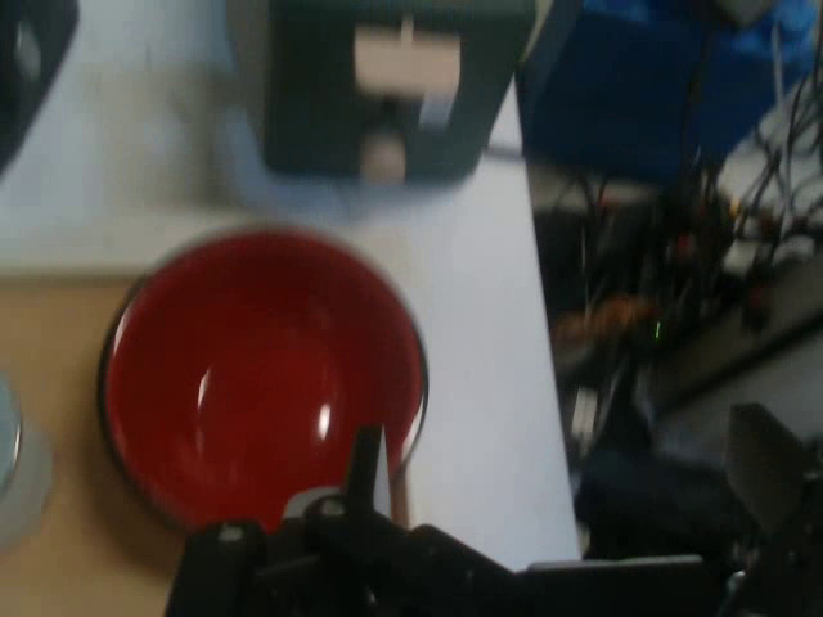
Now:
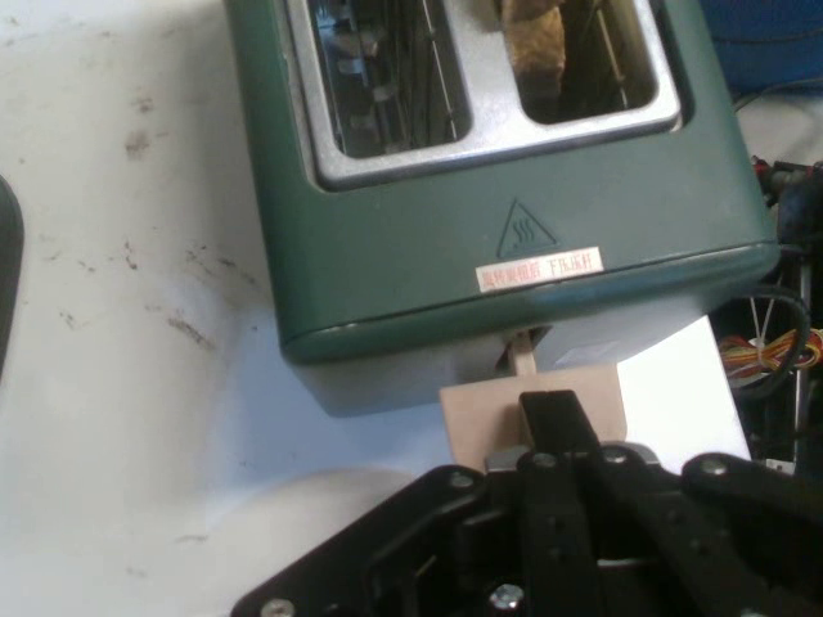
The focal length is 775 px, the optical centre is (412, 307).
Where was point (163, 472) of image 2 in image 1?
[143, 192]
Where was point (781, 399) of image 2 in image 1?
[597, 363]
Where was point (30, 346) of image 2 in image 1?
[65, 99]
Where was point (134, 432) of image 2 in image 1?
[127, 165]
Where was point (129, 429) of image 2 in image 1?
[124, 162]
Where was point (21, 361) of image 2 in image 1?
[56, 107]
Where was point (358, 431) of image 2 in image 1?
[282, 196]
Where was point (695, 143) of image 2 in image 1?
out of view
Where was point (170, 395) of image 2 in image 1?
[157, 148]
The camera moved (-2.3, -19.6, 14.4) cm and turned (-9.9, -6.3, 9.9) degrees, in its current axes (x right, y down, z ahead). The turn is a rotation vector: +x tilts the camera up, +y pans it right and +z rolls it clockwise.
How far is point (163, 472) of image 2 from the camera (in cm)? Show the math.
Match in image 1: (143, 192)
Lens distortion: small
Without the rotation = (143, 192) rotated by (9.9, 6.3, -9.9) degrees = (200, 99)
Disparity in y = 99 − 472 = -373 px
Pixels from centre = 99 − 307 = -208 px
Depth = (focal length × move down − pixels from centre × move ahead) ÷ disparity = (775 × (-19.6) − (-208) × 14.4) ÷ (-373) = (-15190 − (-2995.2)) ÷ (-373) = -12194.8 ÷ (-373) = 32.7 cm
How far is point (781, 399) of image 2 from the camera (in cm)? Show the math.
Match in image 1: (597, 363)
Lens distortion: small
Without the rotation = (597, 363) rotated by (9.9, 6.3, -9.9) degrees = (687, 187)
Disparity in y = 187 − 399 = -212 px
Pixels from centre = 187 − 307 = -120 px
Depth = (focal length × move down − pixels from centre × move ahead) ÷ disparity = (775 × (-19.6) − (-120) × 14.4) ÷ (-212) = (-15190 − (-1728)) ÷ (-212) = -13462 ÷ (-212) = 63.5 cm
